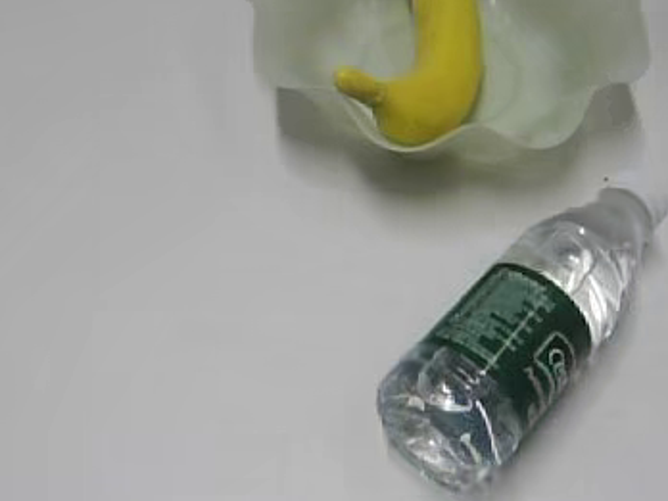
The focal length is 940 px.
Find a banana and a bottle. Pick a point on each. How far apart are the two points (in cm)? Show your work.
Banana: pixel (425, 104), depth: about 45.2 cm
Bottle: pixel (475, 384), depth: about 35.8 cm
Difference in the image plane: about 13.4 cm
Depth difference = 45.2 - 35.8 = 9.4 cm
Straight-line distance = sqrt(difference in the image plane^2 + depth difference^2) = sqrt(13.4^2 + 9.4^2) = 16.4 cm
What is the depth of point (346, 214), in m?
0.47
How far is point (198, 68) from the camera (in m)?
0.52
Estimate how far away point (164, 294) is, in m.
0.44
